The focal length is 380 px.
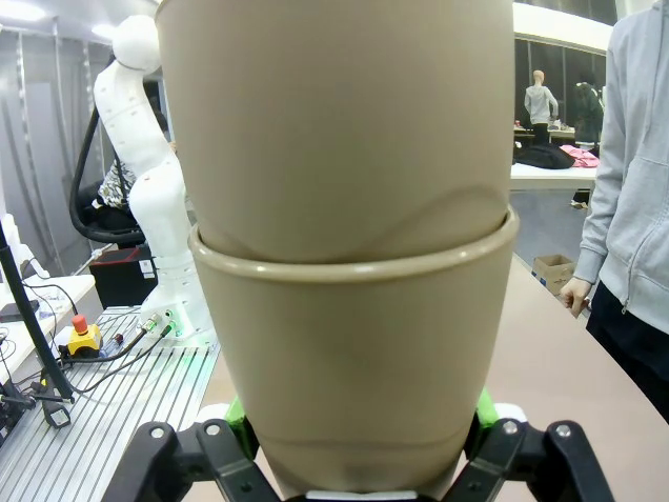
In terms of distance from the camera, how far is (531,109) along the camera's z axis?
189.47 inches

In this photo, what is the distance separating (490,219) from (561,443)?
2.52 inches

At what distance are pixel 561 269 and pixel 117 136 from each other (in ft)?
7.96

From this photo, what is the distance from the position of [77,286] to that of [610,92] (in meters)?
1.42

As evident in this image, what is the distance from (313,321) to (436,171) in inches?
1.26

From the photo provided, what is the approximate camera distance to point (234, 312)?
7.0 centimetres

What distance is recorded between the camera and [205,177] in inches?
2.47

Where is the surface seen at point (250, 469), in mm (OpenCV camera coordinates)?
(-20, 52, 78)

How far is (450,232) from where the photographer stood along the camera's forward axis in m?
0.06

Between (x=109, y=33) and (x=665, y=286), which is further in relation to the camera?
(x=109, y=33)

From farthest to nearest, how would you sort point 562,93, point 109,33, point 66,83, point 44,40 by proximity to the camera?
point 562,93 > point 109,33 > point 66,83 > point 44,40

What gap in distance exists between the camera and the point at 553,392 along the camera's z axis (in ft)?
1.38

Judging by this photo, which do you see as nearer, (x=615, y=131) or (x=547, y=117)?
(x=615, y=131)

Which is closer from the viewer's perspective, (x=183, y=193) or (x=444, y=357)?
(x=444, y=357)

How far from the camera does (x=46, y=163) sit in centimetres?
293.3

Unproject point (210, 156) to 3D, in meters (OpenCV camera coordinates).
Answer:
(-0.021, -0.016, 0.060)

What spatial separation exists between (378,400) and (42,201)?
403.0cm

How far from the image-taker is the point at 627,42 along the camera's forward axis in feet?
1.52

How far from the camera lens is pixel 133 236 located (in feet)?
8.55

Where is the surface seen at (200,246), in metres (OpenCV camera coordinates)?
(-0.026, -0.001, 0.071)

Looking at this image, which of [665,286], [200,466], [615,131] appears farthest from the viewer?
[615,131]

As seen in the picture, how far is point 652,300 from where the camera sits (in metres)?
0.47
